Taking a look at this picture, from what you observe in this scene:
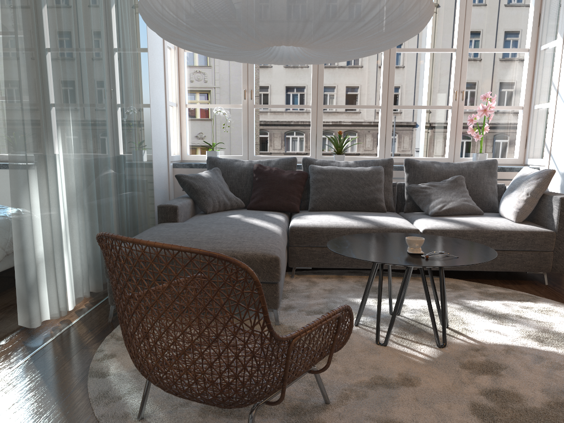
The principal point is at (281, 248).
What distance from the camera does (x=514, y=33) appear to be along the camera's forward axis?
47202mm

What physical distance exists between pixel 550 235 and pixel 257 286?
297 cm

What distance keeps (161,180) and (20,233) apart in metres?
2.22

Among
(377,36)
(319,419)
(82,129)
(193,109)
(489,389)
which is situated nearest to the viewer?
(319,419)

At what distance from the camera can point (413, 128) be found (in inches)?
2150

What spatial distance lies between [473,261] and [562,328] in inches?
35.1

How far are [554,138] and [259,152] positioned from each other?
5709 centimetres

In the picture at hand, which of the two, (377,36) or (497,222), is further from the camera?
(497,222)

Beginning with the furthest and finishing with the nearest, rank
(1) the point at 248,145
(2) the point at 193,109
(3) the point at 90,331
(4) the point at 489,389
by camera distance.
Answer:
(2) the point at 193,109
(1) the point at 248,145
(3) the point at 90,331
(4) the point at 489,389

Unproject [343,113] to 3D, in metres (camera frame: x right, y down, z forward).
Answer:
(7.22, -15.81, 57.30)

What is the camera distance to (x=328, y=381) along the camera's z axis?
2.03 m

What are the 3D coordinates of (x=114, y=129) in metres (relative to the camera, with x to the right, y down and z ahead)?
(-1.12, -0.79, 3.24)

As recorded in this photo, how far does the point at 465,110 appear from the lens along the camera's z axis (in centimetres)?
5010

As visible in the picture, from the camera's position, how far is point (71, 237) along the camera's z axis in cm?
267

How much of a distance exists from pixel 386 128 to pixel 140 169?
246cm

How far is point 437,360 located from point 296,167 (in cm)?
255

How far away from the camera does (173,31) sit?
2.29m

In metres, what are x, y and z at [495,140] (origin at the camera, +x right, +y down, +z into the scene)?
(21.62, -10.91, 49.21)

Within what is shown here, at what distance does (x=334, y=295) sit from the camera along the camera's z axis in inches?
127

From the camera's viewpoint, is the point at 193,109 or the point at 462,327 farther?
the point at 193,109

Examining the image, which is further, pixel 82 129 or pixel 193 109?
pixel 193 109

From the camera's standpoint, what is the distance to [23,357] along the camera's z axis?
223 centimetres

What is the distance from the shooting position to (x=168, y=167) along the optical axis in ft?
14.9
